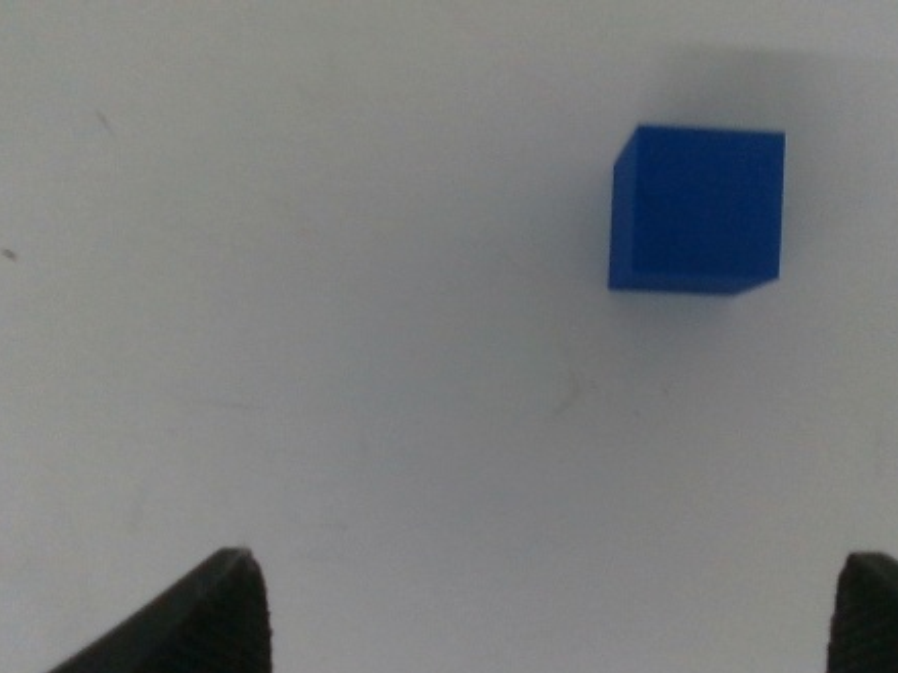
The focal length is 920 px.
the blue cube @ (698, 209) L/R of the fingertips: right
the blue cube @ (698, 209) distance along gripper axis: 19.9 cm
fingers-to-blue cube @ (698, 209) vertical offset, tool frame: 1.8 cm up
